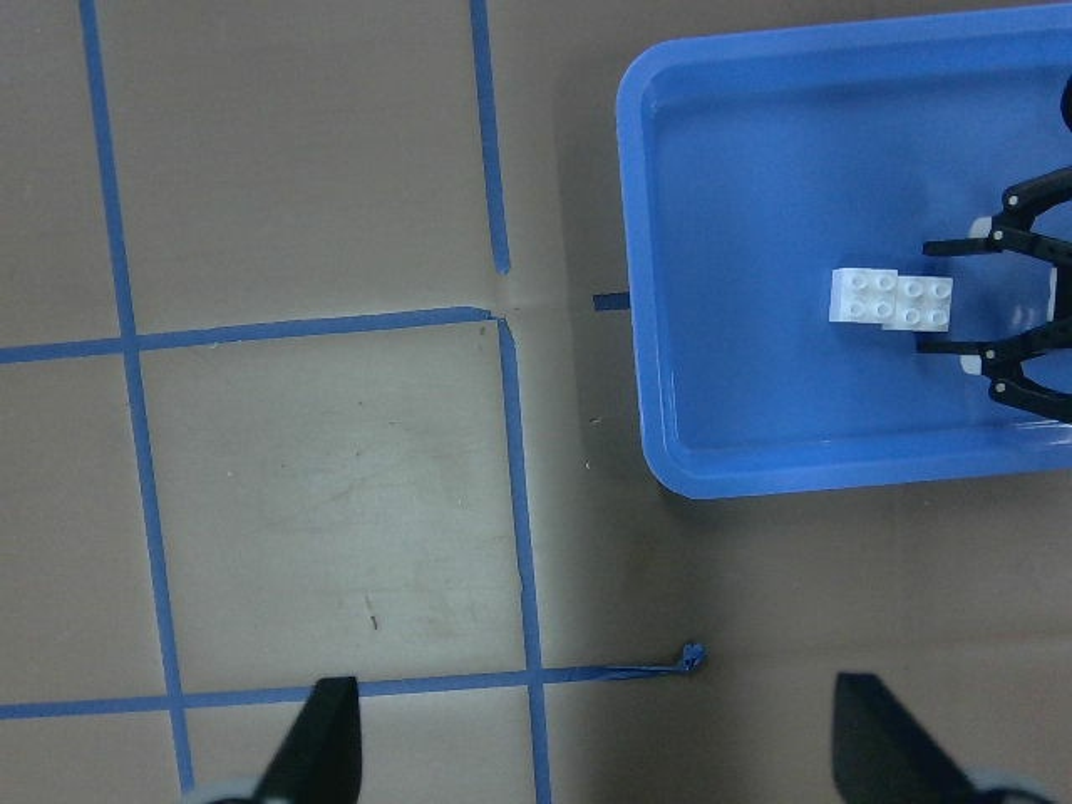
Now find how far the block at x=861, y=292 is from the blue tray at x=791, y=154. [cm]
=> 9.5
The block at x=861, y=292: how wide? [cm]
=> 3.6
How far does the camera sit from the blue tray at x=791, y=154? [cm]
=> 47.4
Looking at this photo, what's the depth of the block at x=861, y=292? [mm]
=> 462
